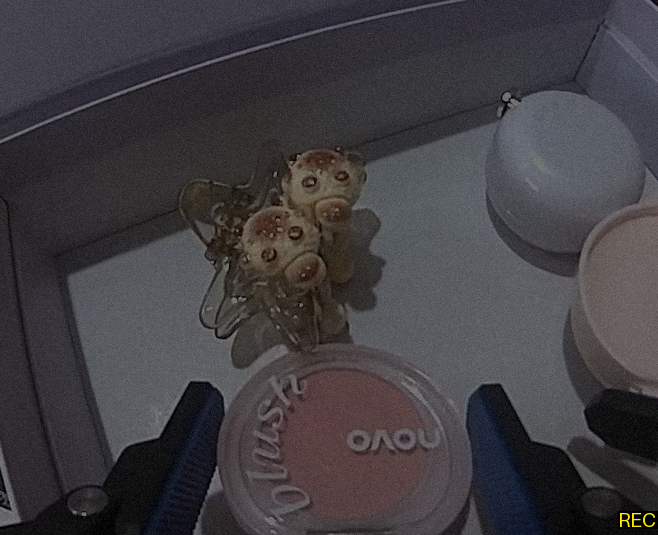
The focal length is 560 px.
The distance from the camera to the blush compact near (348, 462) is 112mm.
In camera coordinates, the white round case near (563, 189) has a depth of 144mm.
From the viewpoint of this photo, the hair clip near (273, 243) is 126mm away.
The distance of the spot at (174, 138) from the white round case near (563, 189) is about 109mm.
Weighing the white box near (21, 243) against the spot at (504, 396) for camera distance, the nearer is the spot at (504, 396).
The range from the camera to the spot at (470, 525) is 133mm.
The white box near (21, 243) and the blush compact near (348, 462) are 104mm apart.
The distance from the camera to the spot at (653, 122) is 178mm.
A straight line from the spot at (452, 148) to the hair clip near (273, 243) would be 92mm long.
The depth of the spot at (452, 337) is 158mm.
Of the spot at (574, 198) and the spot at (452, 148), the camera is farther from the spot at (452, 148).
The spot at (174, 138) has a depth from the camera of 146mm.
